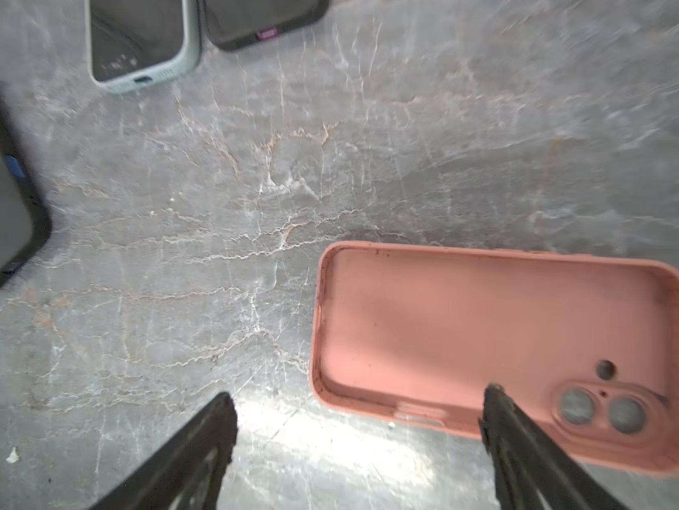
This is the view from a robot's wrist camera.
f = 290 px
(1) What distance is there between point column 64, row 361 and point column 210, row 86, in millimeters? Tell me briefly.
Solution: A string stretched from point column 64, row 361 to point column 210, row 86 would measure 187 mm.
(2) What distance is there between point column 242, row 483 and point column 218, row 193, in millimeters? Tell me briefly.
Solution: A string stretched from point column 242, row 483 to point column 218, row 193 would measure 148 mm.
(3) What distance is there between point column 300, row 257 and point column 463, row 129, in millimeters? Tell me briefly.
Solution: A string stretched from point column 300, row 257 to point column 463, row 129 would measure 101 mm.
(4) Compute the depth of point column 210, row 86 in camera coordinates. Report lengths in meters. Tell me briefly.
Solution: From the lens, point column 210, row 86 is about 0.174 m away.
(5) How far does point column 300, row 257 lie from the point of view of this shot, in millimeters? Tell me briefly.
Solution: From the viewpoint of this photo, point column 300, row 257 is 155 mm away.
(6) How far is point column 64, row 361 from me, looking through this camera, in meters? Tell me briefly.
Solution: Point column 64, row 361 has a depth from the camera of 0.198 m.
